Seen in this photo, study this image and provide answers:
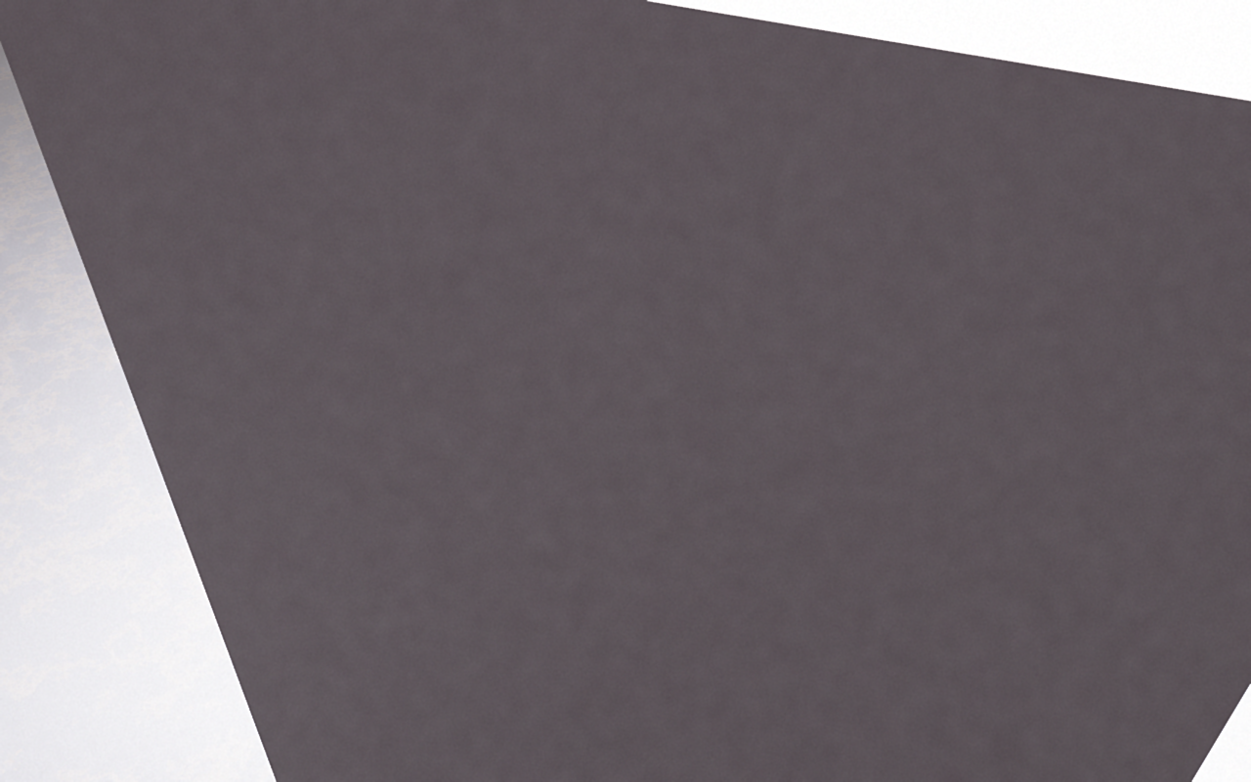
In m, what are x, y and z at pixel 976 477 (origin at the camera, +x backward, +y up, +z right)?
(-0.177, -0.014, 0.057)

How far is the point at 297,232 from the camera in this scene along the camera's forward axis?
21.5 cm

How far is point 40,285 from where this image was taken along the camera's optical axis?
1.298 meters

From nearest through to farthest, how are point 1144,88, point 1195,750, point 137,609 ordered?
point 1144,88, point 1195,750, point 137,609

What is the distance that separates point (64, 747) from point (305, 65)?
2.604 feet

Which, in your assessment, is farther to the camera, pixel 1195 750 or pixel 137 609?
pixel 137 609

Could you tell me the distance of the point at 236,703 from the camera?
845 millimetres

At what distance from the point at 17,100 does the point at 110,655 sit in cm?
119.3

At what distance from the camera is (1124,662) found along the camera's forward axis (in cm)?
18.6

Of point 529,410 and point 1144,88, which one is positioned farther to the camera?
point 529,410

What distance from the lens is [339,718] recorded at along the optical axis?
34.0cm

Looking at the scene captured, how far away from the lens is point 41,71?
0.221 m

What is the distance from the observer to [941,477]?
181mm

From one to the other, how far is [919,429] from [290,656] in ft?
0.741

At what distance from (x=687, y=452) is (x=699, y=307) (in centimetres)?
3.3

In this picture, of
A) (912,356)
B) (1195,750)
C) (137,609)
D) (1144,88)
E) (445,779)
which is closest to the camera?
(1144,88)

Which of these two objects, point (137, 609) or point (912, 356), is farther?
point (137, 609)

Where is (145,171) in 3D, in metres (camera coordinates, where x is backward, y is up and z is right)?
(-0.225, 0.046, -0.100)

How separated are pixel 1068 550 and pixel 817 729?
0.265ft

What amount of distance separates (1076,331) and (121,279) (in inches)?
8.12

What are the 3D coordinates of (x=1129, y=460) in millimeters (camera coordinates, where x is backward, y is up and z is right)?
(-163, -10, 76)

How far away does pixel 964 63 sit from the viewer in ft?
0.459

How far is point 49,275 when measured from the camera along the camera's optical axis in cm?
131.6
